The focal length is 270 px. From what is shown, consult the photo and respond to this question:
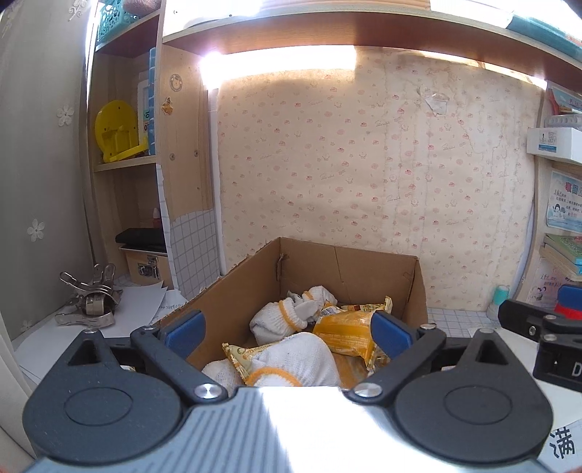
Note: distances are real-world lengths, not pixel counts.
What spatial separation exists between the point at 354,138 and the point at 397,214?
0.14 meters

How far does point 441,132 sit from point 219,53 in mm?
399

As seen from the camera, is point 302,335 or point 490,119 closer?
point 302,335

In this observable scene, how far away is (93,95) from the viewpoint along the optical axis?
1.222 feet

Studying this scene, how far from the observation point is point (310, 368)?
21.6cm

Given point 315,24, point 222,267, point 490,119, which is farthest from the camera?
point 222,267

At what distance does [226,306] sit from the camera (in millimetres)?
311

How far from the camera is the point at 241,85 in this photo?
41.3 cm

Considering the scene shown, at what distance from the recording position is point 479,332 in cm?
8.1

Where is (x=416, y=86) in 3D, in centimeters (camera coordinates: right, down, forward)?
(19.7, -24.4, 32.6)

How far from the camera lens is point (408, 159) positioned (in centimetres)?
37.5

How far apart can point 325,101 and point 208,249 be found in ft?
1.13

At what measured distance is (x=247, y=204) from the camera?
0.49 m

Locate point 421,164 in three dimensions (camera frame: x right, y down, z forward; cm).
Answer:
(20.9, -12.8, 37.2)

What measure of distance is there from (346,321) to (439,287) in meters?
0.25

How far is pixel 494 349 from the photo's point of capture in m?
0.07

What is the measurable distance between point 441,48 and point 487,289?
0.42 metres

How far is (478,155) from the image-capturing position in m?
0.33

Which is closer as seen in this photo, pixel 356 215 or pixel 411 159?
pixel 411 159

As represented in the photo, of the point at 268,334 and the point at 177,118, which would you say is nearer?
the point at 268,334

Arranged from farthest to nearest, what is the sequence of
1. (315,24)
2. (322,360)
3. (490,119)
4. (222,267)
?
(222,267), (490,119), (315,24), (322,360)

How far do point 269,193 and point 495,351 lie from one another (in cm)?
43.3

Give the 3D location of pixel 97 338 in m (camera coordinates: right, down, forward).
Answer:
(-0.070, 0.034, 0.077)
